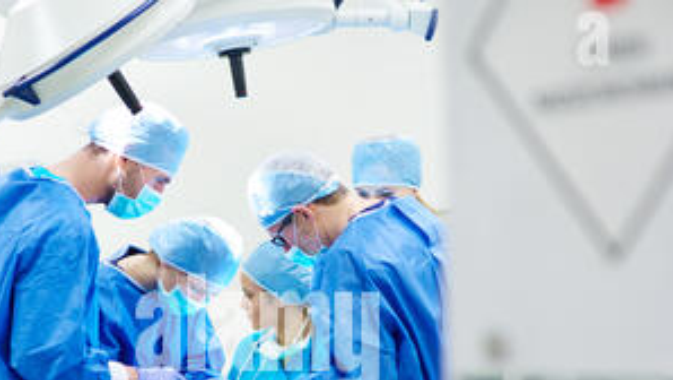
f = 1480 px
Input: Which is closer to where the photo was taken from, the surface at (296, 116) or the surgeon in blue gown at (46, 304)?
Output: surgeon in blue gown at (46, 304)
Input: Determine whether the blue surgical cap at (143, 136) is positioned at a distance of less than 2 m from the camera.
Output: No.
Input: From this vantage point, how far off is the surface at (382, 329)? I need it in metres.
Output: 3.40
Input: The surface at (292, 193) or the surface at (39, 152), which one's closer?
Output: surface at (292, 193)
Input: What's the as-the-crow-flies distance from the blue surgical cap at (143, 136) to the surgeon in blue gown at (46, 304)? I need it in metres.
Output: 0.62
